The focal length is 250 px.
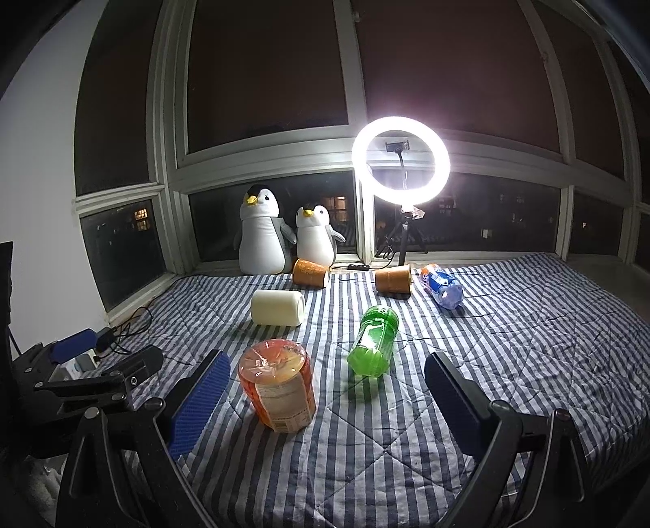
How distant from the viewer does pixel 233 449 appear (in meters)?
0.247

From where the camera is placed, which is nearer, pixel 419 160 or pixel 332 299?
pixel 332 299

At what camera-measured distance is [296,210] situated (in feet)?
2.750

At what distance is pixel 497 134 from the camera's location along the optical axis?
624mm

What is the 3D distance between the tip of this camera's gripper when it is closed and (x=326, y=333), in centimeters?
35.3

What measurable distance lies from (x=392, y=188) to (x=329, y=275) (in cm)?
31.5

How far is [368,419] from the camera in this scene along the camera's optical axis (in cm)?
28.5

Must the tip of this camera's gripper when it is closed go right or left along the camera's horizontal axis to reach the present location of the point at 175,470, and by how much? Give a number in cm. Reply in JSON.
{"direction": "left", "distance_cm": 3.9}

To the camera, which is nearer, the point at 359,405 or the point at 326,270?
the point at 359,405

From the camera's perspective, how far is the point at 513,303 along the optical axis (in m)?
0.476

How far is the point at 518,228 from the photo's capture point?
0.769 metres

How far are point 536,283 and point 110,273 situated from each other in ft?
4.274

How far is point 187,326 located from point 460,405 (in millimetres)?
588

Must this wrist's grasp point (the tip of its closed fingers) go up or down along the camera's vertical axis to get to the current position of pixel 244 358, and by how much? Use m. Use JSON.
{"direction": "down", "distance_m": 0.052}

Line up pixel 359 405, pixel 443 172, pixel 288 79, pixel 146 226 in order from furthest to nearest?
pixel 146 226 → pixel 288 79 → pixel 443 172 → pixel 359 405

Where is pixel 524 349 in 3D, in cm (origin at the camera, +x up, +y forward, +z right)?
(-12.4, 34.2, 36.5)

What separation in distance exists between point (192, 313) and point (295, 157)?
0.552 meters

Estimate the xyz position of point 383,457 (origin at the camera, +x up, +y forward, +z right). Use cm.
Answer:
(-20.2, 23.1, 6.6)

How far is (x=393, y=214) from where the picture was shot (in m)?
0.789

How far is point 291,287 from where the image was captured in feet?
2.231

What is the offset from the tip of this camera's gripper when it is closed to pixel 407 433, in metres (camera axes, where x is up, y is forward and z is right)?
(-0.150, 0.128, 0.099)

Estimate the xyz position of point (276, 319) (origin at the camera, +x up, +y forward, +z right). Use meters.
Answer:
(-0.075, 0.493, -0.098)

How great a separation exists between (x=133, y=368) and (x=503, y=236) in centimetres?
108.8

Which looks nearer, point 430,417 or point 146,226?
point 430,417

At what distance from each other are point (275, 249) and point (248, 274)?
0.124 meters

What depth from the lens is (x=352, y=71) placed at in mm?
587

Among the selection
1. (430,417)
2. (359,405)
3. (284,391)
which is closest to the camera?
(284,391)
